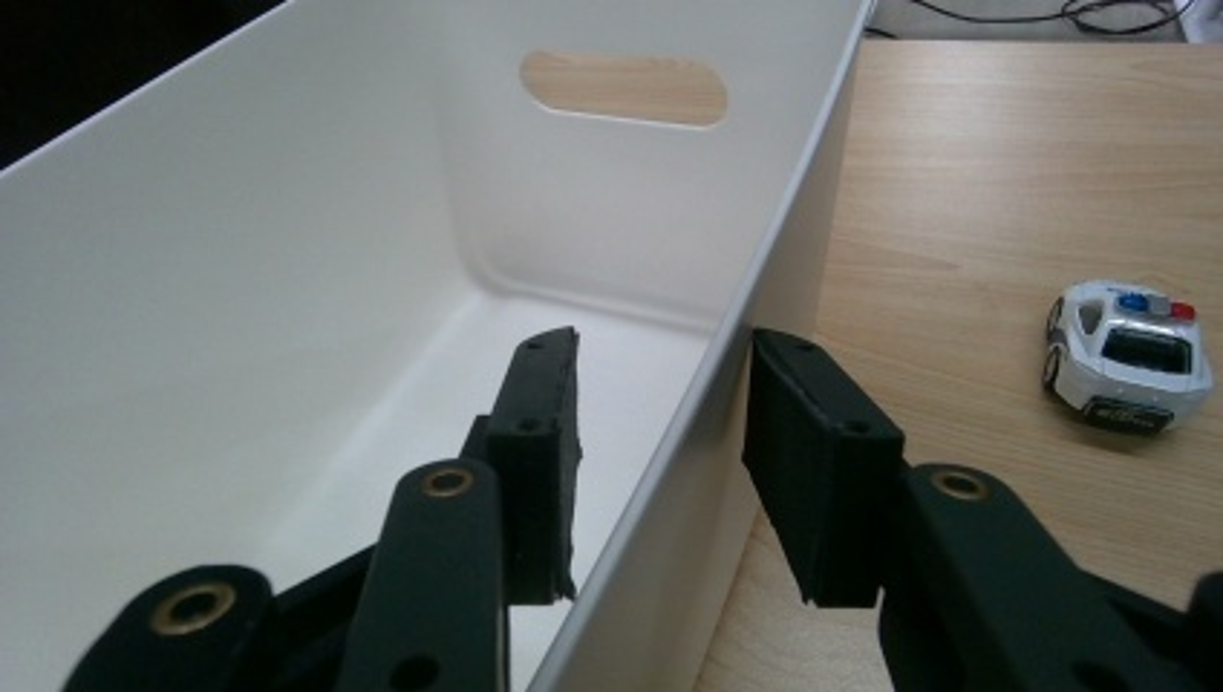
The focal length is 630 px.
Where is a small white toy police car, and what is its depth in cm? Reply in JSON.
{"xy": [1126, 367], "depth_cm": 20.5}
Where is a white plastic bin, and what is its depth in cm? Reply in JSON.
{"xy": [298, 237], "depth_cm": 22.6}
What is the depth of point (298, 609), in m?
0.060
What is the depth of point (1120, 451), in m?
0.215
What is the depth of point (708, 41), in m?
0.207
